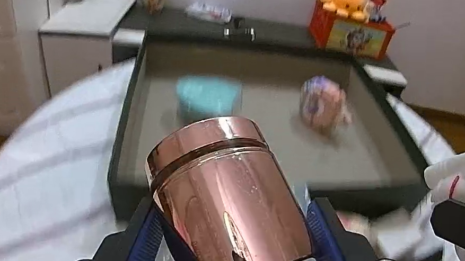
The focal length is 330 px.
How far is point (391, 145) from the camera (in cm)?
32.7
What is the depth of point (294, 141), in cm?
34.6
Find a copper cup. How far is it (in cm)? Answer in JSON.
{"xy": [217, 183], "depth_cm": 10.5}
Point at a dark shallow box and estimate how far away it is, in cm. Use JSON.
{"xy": [370, 167], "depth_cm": 33.3}
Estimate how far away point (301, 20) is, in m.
1.439
